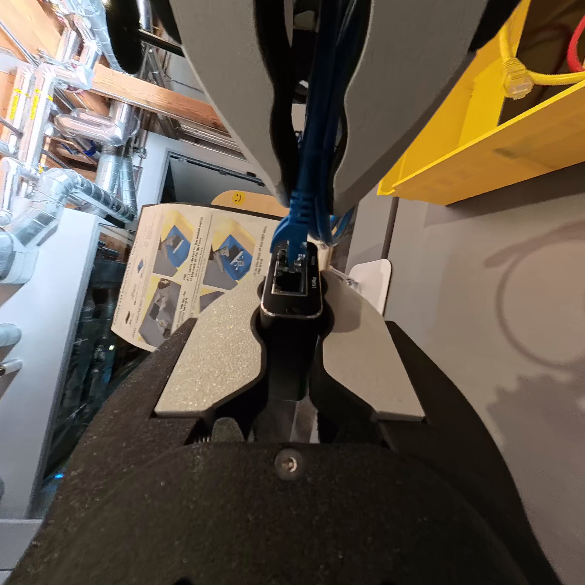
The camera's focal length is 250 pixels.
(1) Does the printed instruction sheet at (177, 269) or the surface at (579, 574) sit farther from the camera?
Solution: printed instruction sheet at (177, 269)
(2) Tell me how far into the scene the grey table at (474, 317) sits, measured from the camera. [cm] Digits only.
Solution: 27.7
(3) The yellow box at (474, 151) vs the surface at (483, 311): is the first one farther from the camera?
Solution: no
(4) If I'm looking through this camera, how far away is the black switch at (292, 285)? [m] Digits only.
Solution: 0.095
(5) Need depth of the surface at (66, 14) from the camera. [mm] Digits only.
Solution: 2125
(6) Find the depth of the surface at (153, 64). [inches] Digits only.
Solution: 117.3
